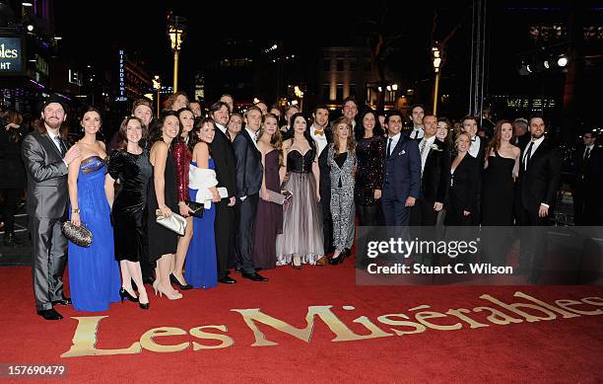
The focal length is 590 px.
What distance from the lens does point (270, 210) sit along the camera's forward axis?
25.1ft

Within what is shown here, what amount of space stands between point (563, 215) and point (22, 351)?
8.68 metres

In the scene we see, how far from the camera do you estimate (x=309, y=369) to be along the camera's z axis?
4332mm

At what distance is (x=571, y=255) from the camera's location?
727 centimetres

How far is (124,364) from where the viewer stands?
433 cm

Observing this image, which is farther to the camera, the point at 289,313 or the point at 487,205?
the point at 487,205

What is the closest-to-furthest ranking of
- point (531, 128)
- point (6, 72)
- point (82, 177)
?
point (82, 177)
point (531, 128)
point (6, 72)

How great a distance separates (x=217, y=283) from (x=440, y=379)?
3.36 meters

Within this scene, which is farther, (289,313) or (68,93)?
(68,93)

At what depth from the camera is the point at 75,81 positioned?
126 ft

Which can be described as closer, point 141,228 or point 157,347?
point 157,347

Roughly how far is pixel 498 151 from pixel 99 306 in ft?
17.0

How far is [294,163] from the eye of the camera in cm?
791

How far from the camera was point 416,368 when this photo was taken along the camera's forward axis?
4371 mm

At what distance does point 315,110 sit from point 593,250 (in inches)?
158

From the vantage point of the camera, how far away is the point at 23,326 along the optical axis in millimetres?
5227

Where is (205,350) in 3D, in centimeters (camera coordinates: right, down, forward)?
(-76, 125, 466)

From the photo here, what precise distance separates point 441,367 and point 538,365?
2.44ft

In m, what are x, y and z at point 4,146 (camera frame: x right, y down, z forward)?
(-4.51, -0.69, 8.99)

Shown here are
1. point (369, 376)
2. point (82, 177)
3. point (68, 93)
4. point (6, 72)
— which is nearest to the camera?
point (369, 376)

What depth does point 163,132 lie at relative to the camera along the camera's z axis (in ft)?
20.2

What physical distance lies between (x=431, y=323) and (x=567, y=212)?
5.77 m

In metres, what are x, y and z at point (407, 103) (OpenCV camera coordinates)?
(11.74, -9.83, 65.62)
